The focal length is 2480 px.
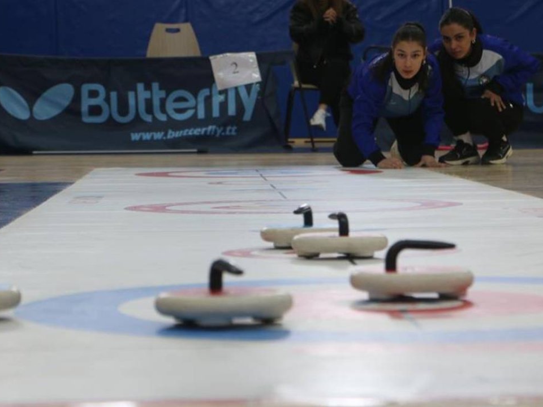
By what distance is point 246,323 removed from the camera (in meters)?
3.74

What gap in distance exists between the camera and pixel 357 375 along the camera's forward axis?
9.97 feet

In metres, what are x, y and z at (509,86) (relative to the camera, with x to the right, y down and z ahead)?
(1.39, -0.68, 14.54)

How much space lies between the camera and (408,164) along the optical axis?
1479cm

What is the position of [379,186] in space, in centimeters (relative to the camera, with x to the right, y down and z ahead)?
(47, -8, 1093)

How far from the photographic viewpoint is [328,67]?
64.8 ft

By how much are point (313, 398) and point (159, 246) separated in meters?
3.35

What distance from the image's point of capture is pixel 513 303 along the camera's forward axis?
13.6ft

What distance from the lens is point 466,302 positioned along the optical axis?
163 inches

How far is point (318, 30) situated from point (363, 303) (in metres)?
15.4

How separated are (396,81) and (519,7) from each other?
519 inches

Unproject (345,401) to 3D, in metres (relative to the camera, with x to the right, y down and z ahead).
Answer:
(0.08, 0.22, 2.75)

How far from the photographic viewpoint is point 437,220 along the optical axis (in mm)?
7544

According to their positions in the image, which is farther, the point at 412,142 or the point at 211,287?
the point at 412,142

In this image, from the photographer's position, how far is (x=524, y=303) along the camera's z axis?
4160 mm

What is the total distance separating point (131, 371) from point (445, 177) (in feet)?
30.1

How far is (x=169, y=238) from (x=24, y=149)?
1403 cm

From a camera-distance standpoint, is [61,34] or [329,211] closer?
[329,211]

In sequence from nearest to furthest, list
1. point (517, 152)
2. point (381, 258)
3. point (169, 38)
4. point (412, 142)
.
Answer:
1. point (381, 258)
2. point (412, 142)
3. point (517, 152)
4. point (169, 38)

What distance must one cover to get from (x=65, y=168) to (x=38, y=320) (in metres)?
11.7

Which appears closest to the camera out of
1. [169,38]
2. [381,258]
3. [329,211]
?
[381,258]

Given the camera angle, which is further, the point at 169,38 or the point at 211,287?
the point at 169,38

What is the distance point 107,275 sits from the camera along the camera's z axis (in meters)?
5.01
